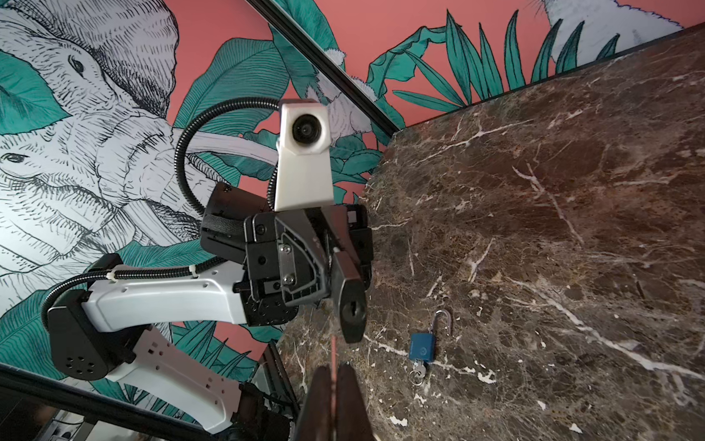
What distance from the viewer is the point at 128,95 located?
2.024ft

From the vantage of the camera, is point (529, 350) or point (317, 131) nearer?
point (317, 131)

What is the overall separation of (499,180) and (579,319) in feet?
0.767

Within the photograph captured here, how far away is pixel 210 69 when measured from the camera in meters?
0.700

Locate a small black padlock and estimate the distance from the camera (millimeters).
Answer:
[352,310], 130 millimeters

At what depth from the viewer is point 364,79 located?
823mm

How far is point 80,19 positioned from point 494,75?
2.936 ft

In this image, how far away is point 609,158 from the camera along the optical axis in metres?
0.367

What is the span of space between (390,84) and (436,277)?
53.8 centimetres

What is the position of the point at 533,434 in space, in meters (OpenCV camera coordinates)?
(0.171, 0.190, 0.281)

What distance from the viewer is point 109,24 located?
593 mm

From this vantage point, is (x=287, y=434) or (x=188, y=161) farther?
(x=188, y=161)

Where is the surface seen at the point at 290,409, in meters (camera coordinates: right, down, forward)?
(-0.128, 0.360, 0.565)

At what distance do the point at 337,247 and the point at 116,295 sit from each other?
30.1 centimetres

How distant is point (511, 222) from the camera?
1.376 feet

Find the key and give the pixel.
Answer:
(334, 348)

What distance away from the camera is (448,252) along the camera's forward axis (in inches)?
18.97

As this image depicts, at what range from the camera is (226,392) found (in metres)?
0.447

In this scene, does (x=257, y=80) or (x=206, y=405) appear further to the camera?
(x=257, y=80)
